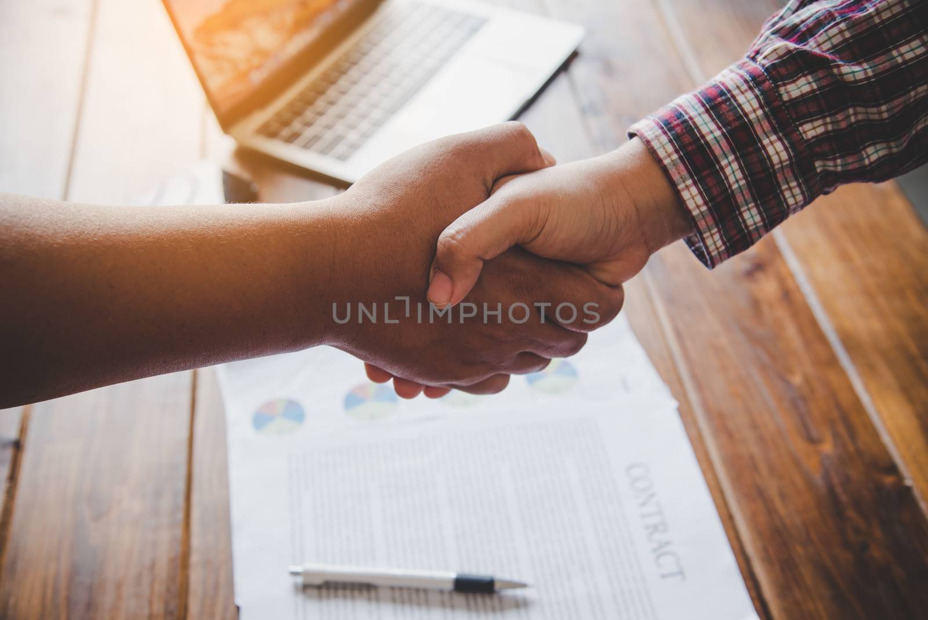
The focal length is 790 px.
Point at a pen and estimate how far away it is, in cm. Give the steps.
Pixel: (401, 579)
Endpoints: (290, 572), (527, 587)
Span in pixels = sqrt((527 - 290)^2 + (587 - 572)^2) = 237 px
Real span: about 13.8 cm
Depth = focal length * real span / span in pixels = 790 * 13.8 / 237 = 46.0 cm
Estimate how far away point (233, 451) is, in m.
0.510
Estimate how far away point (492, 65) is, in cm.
66.5
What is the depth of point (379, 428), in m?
0.519
